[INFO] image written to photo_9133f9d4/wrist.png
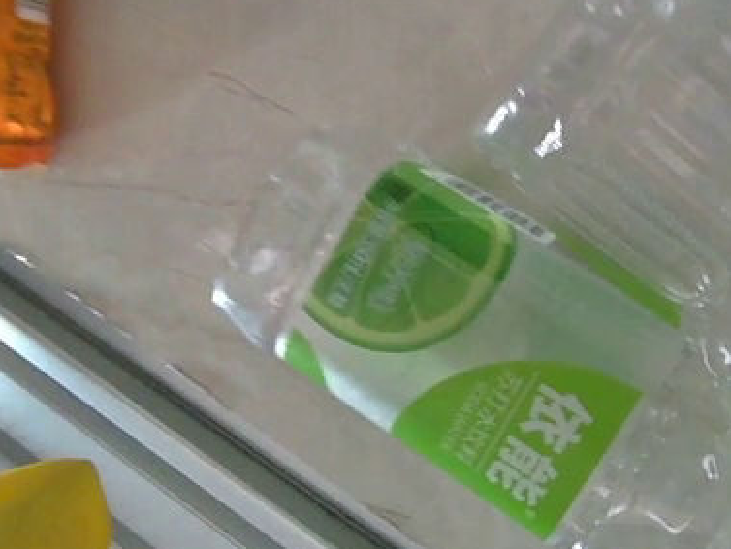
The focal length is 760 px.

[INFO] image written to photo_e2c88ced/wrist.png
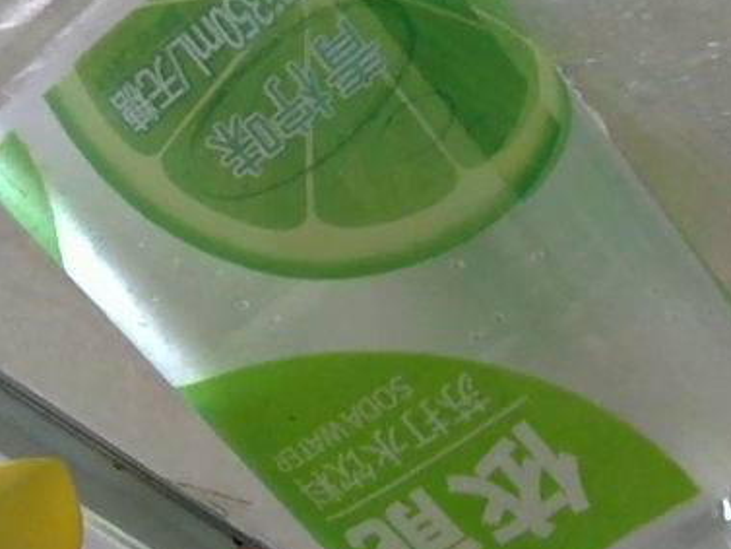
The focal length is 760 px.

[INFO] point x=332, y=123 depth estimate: 6.8 cm.
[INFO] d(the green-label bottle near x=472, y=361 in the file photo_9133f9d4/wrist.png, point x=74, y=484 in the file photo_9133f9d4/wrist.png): 8.9 cm.
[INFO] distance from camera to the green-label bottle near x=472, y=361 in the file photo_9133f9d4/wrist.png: 16.1 cm.
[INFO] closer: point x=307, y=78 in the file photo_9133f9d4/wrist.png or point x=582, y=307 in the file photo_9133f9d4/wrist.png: Point x=582, y=307 in the file photo_9133f9d4/wrist.png.
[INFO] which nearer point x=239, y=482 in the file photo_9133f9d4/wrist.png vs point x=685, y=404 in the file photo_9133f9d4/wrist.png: Point x=685, y=404 in the file photo_9133f9d4/wrist.png.
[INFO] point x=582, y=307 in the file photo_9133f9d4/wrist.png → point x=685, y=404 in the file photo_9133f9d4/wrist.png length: 4.4 cm.
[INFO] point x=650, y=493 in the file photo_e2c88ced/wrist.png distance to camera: 7.7 cm.
